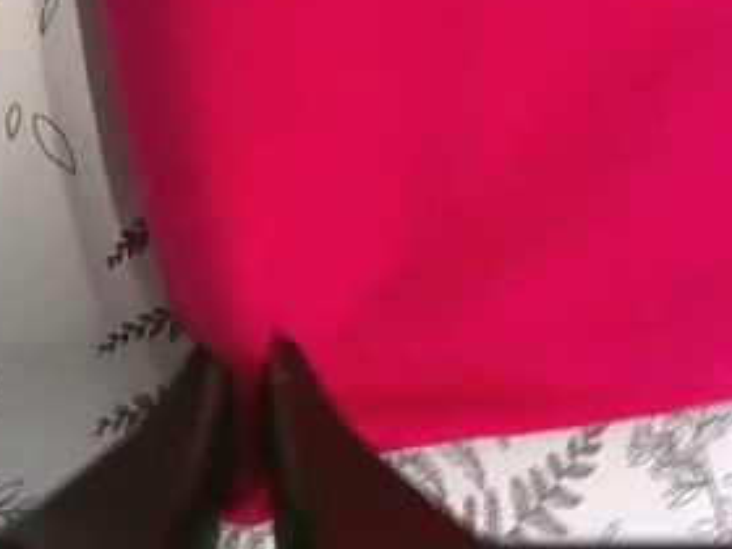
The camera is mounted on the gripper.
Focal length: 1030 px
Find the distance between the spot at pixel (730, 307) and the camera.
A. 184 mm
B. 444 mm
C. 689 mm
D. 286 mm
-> A
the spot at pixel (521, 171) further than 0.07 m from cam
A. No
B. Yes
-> B
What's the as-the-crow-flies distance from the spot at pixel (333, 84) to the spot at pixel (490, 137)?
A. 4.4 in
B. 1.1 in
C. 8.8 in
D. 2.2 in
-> B
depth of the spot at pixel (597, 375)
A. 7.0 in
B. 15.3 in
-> A
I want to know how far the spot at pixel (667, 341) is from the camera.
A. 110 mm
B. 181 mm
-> B
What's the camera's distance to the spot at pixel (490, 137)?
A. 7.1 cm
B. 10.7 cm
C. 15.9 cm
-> C
